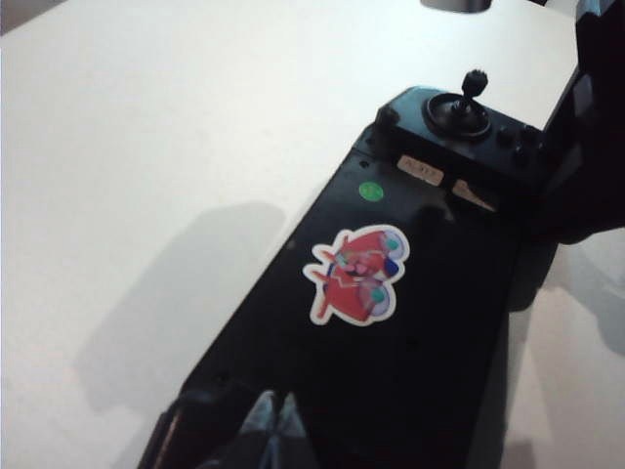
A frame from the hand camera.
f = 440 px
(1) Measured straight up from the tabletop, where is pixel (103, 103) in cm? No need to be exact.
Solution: 0 cm
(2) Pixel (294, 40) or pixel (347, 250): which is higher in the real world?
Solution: Pixel (347, 250)
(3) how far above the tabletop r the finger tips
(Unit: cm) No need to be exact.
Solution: 6 cm
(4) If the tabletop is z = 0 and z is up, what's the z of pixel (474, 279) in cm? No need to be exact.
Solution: 3 cm
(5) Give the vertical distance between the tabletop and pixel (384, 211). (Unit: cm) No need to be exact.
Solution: 3 cm
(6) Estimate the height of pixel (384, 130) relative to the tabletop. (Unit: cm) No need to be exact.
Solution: 3 cm
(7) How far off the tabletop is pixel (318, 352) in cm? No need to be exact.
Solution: 3 cm
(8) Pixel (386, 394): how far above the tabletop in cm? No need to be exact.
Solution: 3 cm
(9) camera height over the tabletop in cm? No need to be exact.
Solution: 15 cm
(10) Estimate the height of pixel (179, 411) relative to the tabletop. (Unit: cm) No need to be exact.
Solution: 4 cm
